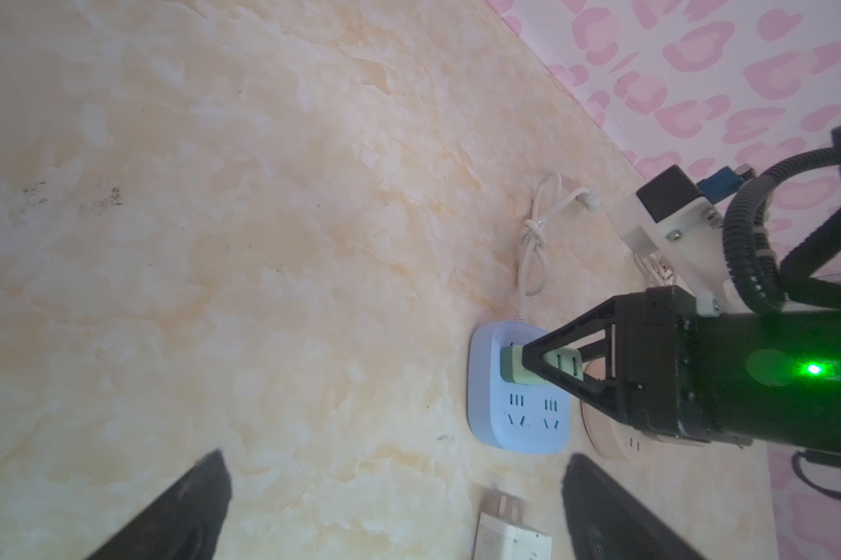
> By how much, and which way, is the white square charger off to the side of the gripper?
right by 8.6 cm
